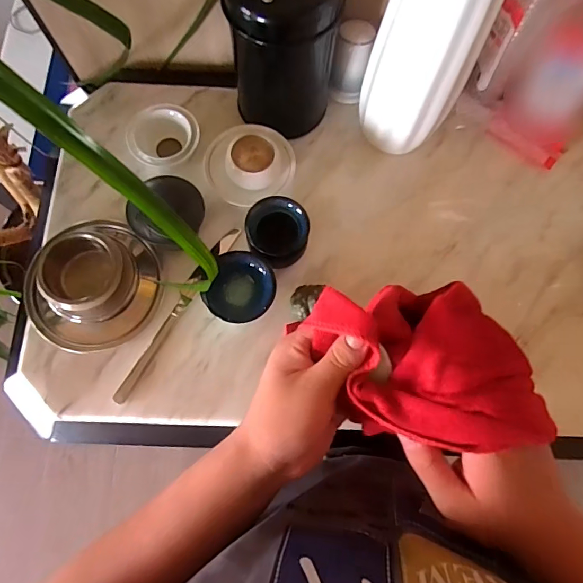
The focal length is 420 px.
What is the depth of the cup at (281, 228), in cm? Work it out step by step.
Edge pixels: (277, 195), (277, 269)
True size across the line of sight ≈ 7.3 cm
Size in pixels = 269 - 195 = 74 px
Distance from the camera = focal length * true size / size in pixels = 420 * 7.3 / 74 = 41.4 cm
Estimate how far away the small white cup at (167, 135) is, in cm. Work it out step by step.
Edge pixels: (125, 135), (200, 135)
True size across the line of sight ≈ 8.1 cm
Size in pixels = 200 - 125 = 75 px
Distance from the camera = focal length * true size / size in pixels = 420 * 8.1 / 75 = 45.4 cm
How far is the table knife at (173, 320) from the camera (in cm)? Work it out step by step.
Edge pixels: (235, 228), (115, 402)
True size across the line of sight ≈ 21.5 cm
Size in pixels = sqrt((235 - 115)^2 + (402 - 228)^2) = 211 px
Distance from the camera = focal length * true size / size in pixels = 420 * 21.5 / 211 = 42.8 cm
